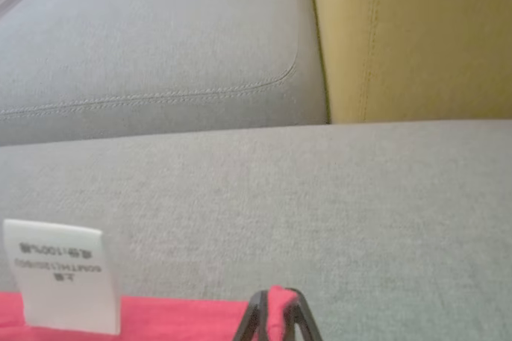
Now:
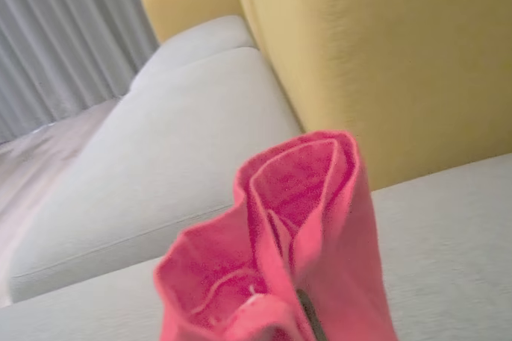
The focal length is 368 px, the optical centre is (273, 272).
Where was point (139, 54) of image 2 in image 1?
out of view
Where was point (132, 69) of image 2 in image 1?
out of view
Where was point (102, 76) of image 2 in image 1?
out of view
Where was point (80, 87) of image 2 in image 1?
out of view
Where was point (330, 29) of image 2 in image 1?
out of view
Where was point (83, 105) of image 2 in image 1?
out of view
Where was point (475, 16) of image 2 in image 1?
out of view
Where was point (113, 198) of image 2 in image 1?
[55, 48]
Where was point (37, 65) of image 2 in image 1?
out of view
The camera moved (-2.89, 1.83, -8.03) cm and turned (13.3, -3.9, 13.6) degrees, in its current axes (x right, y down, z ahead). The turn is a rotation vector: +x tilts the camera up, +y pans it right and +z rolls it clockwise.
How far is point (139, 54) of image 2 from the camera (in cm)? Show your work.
In image 1: out of view, so can't triangulate
Depth by eye ~ 319.1 cm
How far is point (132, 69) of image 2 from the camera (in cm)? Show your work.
In image 1: out of view, so can't triangulate
Depth by eye ~ 326.0 cm
